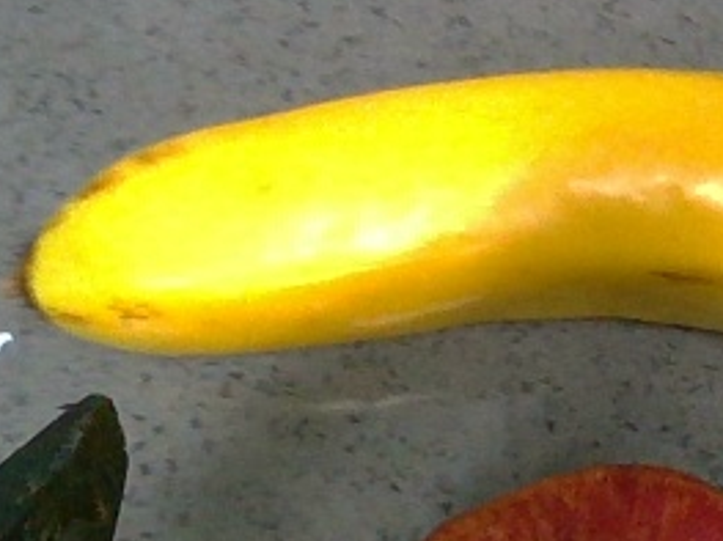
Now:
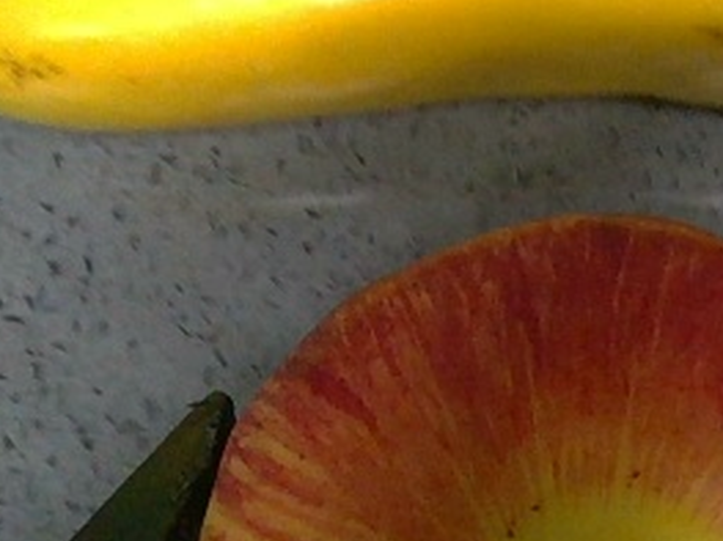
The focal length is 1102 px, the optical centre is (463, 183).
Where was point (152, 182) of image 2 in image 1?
[223, 395]
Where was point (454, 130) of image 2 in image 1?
[470, 347]
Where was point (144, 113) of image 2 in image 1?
[223, 344]
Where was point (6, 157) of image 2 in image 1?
[104, 376]
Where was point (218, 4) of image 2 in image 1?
[284, 261]
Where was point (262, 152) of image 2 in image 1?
[313, 368]
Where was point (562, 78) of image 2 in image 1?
[552, 309]
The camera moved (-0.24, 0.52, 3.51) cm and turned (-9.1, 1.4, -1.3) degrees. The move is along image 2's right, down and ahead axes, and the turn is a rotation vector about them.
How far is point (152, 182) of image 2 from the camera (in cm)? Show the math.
In image 1: (223, 395)
Lens distortion: small
With the camera's turn undone = (223, 395) rotated by (9.1, -1.4, 1.3) degrees = (196, 212)
Parallax in x = 196 - 152 = 44 px
Pixels from centre = 196 - 463 = -267 px
Depth = (focal length * move right - pixels from centre * move ahead) / parallax = (1102 * (-0.24) - (-267) * 3.51) / 44 = (-264.48 - (-937.17)) / 44 = 672.69 / 44 = 15.3 cm
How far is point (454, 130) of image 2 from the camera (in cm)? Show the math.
In image 1: (470, 347)
Lens distortion: small
With the camera's turn undone = (470, 347) rotated by (9.1, -1.4, 1.3) degrees = (441, 171)
Parallax in y = 171 - 130 = 41 px
Pixels from centre = 171 - 183 = -12 px
Depth = (focal length * move down - pixels from centre * move ahead) / parallax = (1102 * 0.52 - (-12) * 3.51) / 41 = (573.04 - (-42.12)) / 41 = 615.16 / 41 = 15.0 cm
